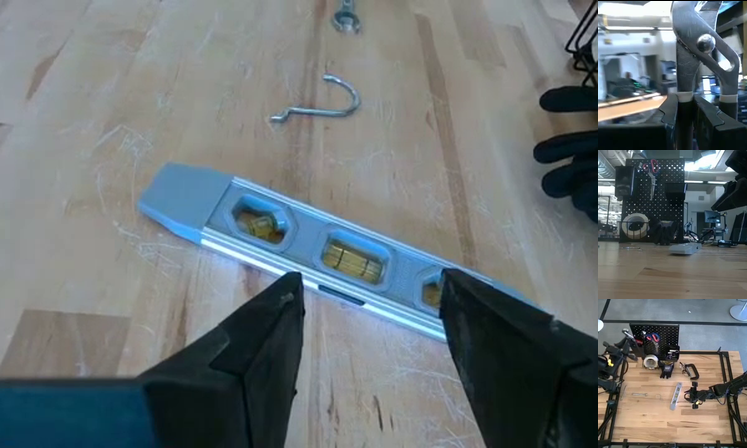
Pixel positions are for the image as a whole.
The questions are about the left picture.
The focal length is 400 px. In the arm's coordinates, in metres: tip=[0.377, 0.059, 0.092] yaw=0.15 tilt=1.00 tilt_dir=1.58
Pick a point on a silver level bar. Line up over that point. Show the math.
Silver level bar: at (311, 250)
Where the gripper would land: (311, 381)
Offset right in the image ≈ -0.005 m
Offset up in the image ≈ 0.060 m
Image right, in the arm's axes = (cos(yaw), sin(yaw)) = (cos(0.15), sin(0.15)) = (0.989, 0.149)
Image up, in the arm's axes = (-sin(yaw), cos(yaw)) = (-0.149, 0.989)
Move = offset right × image right + offset up × image up = -0.005 × (0.989, 0.149) + 0.060 × (-0.149, 0.989) = (-0.014, 0.059) m
Goal = tip + move = (0.377, 0.059) + (-0.014, 0.059) = (0.363, 0.118) m
Distance to move = √((-0.014)² + 0.059²) = 0.061 m
Lined up to begin with (within 0.02 m)? 0.061 ≥ 0.02, so no
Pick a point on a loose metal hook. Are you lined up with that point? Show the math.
Loose metal hook: at (329, 112)
Where the gripper would land: (311, 381)
Offset right in the image ≈ 0.005 m
Offset up in the image ≈ 0.182 m
Image right, in the arm's axes = (cos(yaw), sin(yaw)) = (cos(0.15), sin(0.15)) = (0.989, 0.149)
Image up, in the arm's axes = (-sin(yaw), cos(yaw)) = (-0.149, 0.989)
Move = offset right × image right + offset up × image up = 0.005 × (0.989, 0.149) + 0.182 × (-0.149, 0.989) = (-0.022, 0.181) m
Goal = tip + move = (0.377, 0.059) + (-0.022, 0.181) = (0.355, 0.240) m
Distance to move = √((-0.022)² + 0.181²) = 0.182 m
Lined up (within 0.02 m)? 0.182 ≥ 0.02, so no
